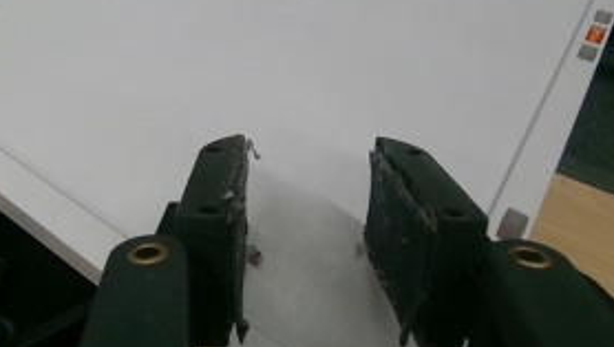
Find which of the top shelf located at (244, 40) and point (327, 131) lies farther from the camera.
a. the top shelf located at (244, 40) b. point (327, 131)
a.

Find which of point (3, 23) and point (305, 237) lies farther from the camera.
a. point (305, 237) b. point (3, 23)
b.

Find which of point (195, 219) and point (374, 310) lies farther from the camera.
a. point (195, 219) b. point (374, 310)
b.

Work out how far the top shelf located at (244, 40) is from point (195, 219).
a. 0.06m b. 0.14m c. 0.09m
b.

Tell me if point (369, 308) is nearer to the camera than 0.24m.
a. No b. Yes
b.

